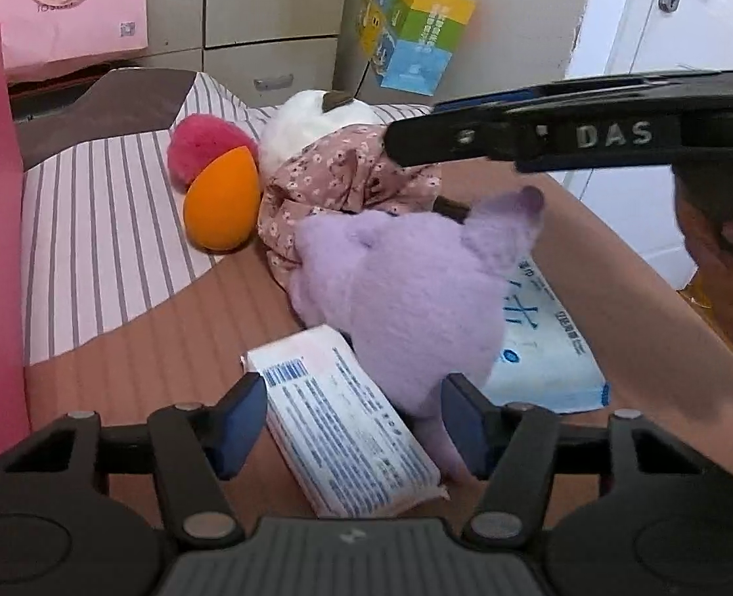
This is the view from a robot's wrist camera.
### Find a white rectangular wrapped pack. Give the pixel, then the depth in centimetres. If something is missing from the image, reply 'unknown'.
345,422, 16.6 centimetres

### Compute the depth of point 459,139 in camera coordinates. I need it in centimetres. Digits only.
15.0

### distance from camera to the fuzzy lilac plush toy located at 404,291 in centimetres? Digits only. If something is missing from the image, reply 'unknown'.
16.4

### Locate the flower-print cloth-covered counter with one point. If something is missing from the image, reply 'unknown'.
unknown

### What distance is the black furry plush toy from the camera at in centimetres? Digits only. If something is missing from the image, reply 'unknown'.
unknown

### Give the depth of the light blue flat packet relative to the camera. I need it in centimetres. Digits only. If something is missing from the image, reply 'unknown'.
21.7

